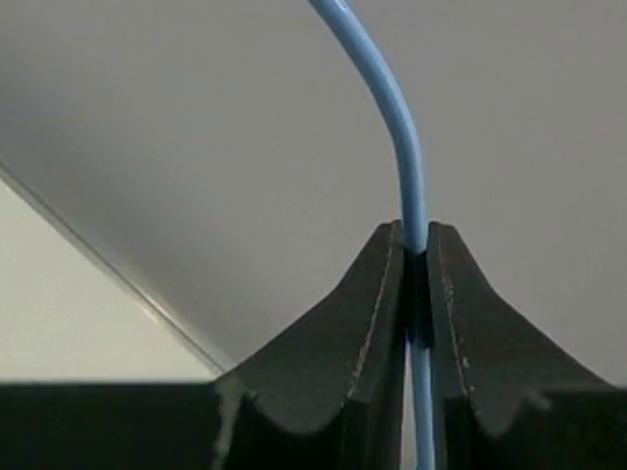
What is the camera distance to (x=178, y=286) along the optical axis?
27.64 inches

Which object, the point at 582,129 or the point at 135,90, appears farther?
the point at 135,90

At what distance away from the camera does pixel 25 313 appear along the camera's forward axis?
57.8 cm

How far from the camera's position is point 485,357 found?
8.5 centimetres

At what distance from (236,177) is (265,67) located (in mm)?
96

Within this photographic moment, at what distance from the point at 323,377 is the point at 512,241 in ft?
1.718

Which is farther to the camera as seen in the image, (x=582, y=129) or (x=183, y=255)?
(x=183, y=255)

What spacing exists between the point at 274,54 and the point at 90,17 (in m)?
0.144

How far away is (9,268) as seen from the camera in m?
0.588

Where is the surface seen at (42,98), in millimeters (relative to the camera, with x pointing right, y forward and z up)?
(-210, 658, 108)

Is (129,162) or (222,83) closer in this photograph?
(222,83)

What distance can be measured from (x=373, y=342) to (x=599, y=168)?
1.583 feet

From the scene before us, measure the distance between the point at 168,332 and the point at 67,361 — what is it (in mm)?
91

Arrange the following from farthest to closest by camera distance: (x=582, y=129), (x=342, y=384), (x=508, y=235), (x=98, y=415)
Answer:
(x=508, y=235) → (x=582, y=129) → (x=342, y=384) → (x=98, y=415)

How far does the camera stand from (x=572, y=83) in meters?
0.510

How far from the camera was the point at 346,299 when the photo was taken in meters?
0.106

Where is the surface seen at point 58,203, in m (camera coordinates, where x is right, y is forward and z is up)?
(-0.192, 0.651, 0.026)

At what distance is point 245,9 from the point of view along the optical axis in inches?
22.20

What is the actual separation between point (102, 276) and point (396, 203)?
22.5cm

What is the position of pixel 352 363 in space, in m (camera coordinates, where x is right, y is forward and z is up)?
(0.004, 0.086, -0.013)

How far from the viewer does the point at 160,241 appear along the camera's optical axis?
2.267ft

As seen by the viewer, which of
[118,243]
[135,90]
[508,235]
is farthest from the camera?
[118,243]

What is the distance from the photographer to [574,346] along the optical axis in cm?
61.3
